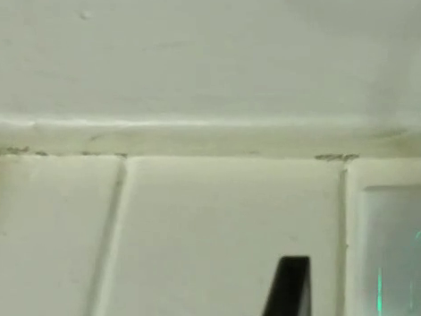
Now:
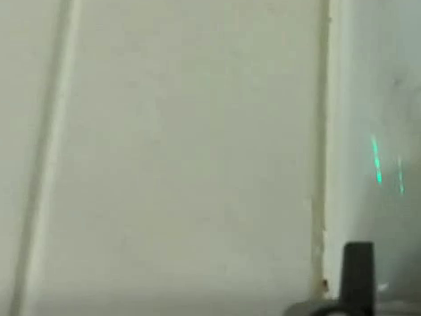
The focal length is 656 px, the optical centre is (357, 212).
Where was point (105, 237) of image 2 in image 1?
out of view
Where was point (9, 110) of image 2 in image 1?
out of view
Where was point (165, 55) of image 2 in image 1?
[196, 281]
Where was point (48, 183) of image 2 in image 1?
out of view
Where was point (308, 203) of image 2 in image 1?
out of view
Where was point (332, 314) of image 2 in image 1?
on the gripper
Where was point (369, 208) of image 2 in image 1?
out of view
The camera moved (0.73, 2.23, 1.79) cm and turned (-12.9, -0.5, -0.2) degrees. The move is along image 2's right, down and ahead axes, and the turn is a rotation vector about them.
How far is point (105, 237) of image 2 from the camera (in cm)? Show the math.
Match in image 1: out of view, so can't triangulate
Depth ≈ 18.8 cm
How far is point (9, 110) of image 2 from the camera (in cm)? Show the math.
Match in image 1: out of view, so can't triangulate
Depth ≈ 19.9 cm
